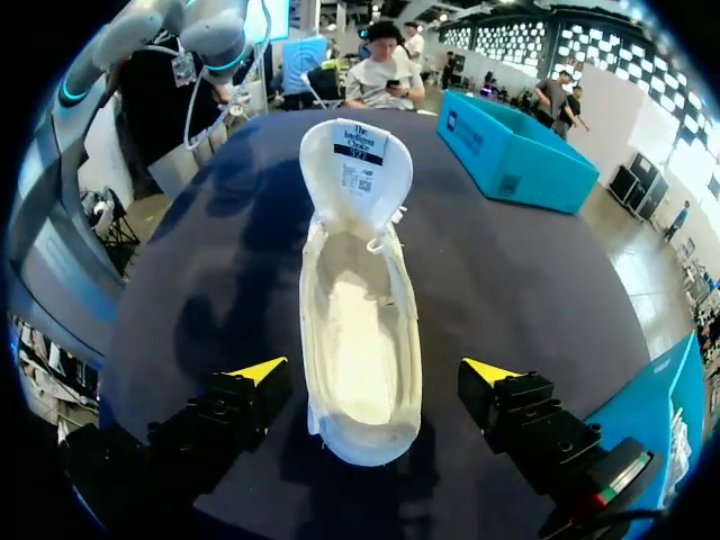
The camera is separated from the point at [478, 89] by 486 centimeters.
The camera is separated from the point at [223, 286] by 25 centimeters.
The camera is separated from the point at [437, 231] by 33 centimeters.
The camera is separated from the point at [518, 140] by 29 centimeters.
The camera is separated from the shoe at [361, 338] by 21 centimeters.
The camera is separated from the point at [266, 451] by 15 centimeters.
